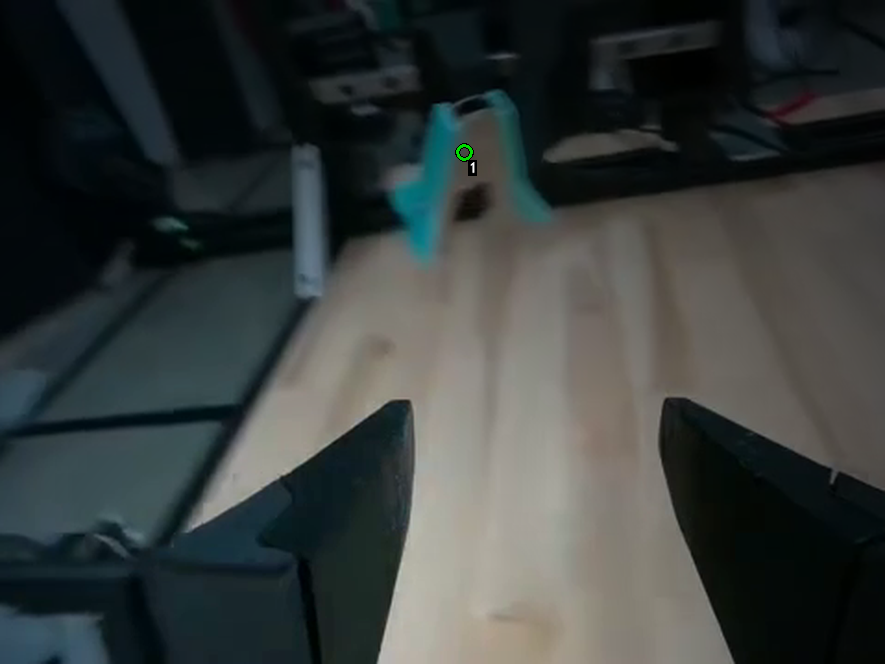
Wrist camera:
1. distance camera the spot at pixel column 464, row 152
17.3 centimetres
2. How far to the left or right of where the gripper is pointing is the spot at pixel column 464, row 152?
1.9 centimetres to the left
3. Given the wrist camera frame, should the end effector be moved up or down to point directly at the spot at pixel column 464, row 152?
up
